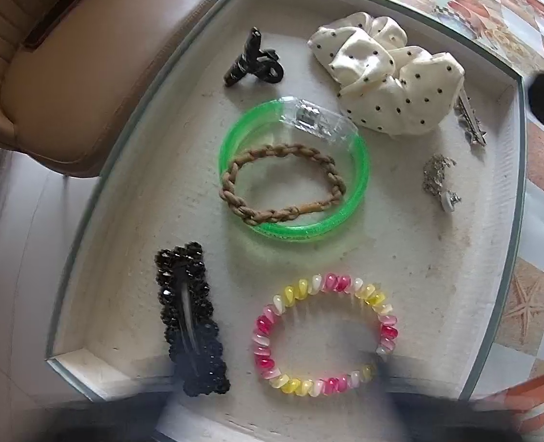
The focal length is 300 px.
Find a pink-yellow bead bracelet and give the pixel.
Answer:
[325, 333]

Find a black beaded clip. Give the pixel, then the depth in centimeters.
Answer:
(191,317), 13.7 centimeters

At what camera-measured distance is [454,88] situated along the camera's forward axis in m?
0.115

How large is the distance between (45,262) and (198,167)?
0.884 meters

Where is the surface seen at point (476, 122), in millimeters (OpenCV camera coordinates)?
(136, -70, 158)

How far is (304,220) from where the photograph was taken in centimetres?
14.7

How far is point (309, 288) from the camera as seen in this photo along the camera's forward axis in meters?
0.140

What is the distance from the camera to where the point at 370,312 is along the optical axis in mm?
141

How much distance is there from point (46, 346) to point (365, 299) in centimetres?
17.1

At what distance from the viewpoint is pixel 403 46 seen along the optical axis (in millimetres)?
153

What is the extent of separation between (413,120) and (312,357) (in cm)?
13.4

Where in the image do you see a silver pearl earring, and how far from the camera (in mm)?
(439,179), 154 mm

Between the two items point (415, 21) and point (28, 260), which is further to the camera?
point (28, 260)

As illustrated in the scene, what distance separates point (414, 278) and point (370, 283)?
0.026 metres

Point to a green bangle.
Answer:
[296,168]

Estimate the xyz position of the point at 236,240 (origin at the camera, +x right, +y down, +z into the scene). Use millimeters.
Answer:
(-18, 10, 152)

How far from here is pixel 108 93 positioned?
0.317 meters

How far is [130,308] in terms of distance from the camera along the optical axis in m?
0.149

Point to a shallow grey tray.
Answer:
(514,221)

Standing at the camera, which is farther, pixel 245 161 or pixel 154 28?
pixel 154 28

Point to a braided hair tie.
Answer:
(277,185)

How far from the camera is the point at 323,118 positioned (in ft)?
0.486
